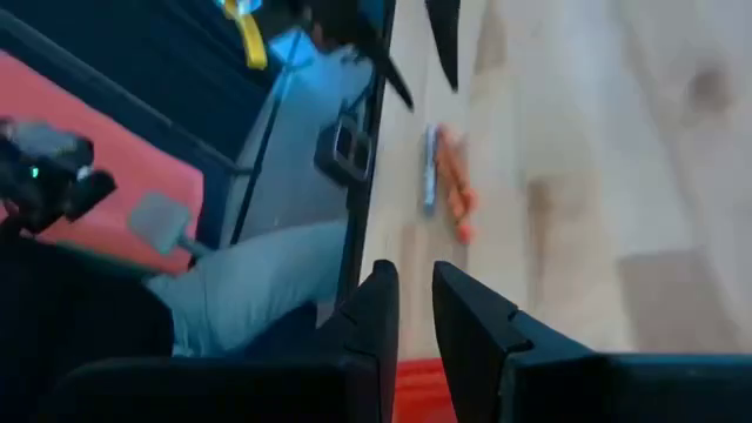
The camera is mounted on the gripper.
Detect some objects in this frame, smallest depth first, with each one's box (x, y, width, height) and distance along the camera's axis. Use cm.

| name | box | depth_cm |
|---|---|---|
| red plastic object | [392, 358, 65, 65] | 21.8 |
| orange plastic toy | [435, 125, 43, 119] | 30.7 |
| gray marker | [423, 125, 14, 91] | 31.5 |

